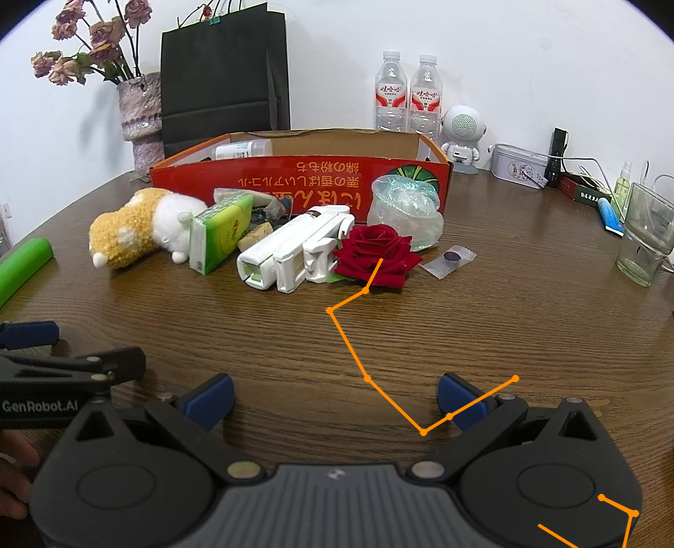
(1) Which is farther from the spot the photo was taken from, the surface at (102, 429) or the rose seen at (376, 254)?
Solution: That's the rose seen at (376, 254).
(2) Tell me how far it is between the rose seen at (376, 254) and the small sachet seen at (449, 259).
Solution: About 7.7 cm apart.
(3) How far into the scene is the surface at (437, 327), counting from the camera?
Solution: The depth is 19.3 cm.
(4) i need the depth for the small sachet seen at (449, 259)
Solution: 24.8 cm.
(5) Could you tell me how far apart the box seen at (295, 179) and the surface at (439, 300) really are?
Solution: Around 18.0 cm, point to point.
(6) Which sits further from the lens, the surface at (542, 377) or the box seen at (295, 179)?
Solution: It's the box seen at (295, 179).
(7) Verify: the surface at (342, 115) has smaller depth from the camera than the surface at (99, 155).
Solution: yes
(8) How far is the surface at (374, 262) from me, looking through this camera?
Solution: Close to 20.7 cm.
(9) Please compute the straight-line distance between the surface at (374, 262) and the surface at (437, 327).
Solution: Approximately 6.0 cm.
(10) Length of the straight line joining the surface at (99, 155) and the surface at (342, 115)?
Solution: About 73.1 cm, straight-line.
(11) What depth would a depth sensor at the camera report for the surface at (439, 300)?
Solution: Roughly 21.4 cm from the viewpoint.
